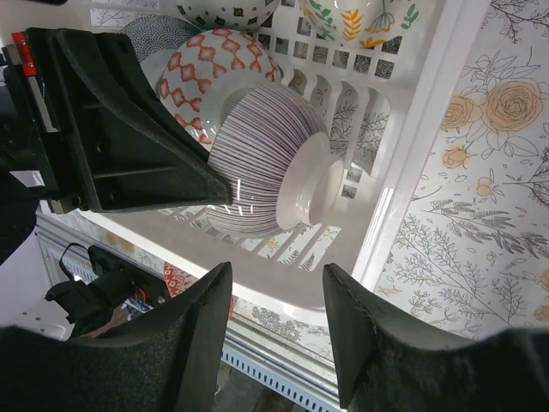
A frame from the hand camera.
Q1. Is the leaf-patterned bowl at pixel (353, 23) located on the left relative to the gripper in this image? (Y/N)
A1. N

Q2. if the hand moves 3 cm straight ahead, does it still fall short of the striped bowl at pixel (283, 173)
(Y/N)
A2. Y

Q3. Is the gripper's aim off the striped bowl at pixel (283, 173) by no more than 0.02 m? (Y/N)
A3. Y

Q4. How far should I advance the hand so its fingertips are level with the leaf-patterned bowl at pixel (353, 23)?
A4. about 18.3 cm

